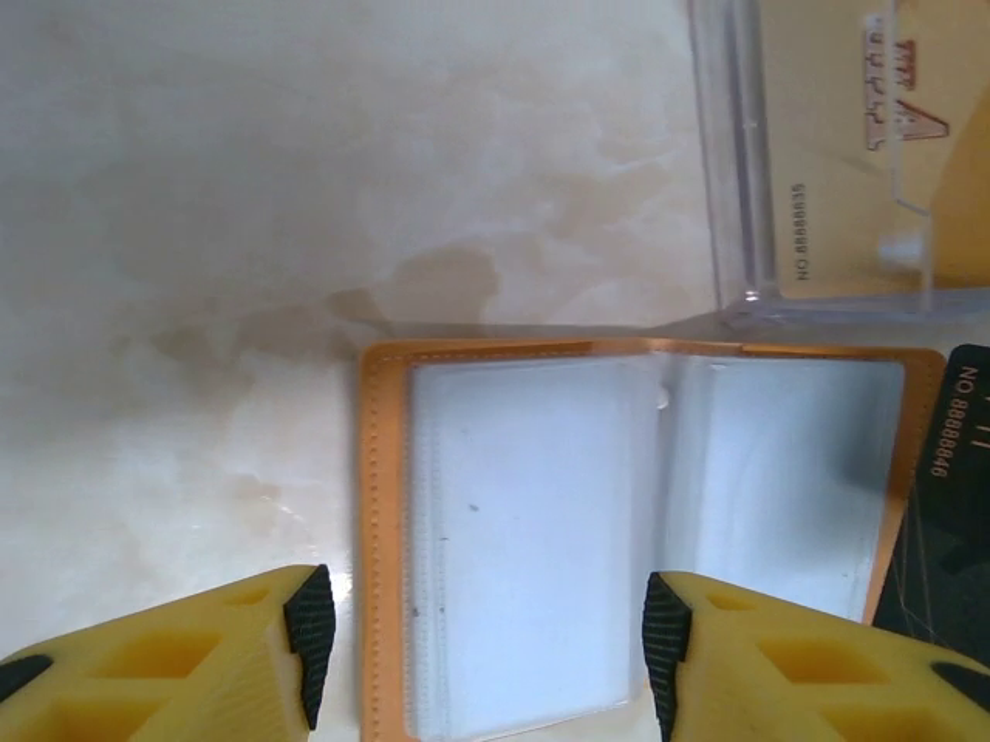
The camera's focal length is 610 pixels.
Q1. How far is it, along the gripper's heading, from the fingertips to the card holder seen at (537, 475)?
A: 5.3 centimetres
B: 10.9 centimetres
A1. A

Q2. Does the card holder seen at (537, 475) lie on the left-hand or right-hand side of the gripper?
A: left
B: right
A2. B

